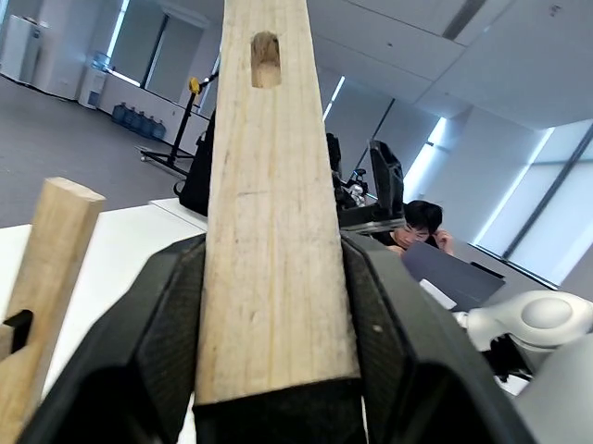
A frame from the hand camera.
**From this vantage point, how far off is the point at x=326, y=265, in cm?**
About 7.9 cm from the camera.

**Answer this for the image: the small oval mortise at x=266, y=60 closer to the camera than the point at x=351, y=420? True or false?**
False

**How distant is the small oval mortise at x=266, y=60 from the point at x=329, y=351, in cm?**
Roughly 11.1 cm in a straight line.

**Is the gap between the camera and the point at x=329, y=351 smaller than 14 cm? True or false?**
True

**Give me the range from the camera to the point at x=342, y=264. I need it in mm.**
Looks like 79 mm.

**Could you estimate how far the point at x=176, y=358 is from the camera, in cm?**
6.3 cm or so.

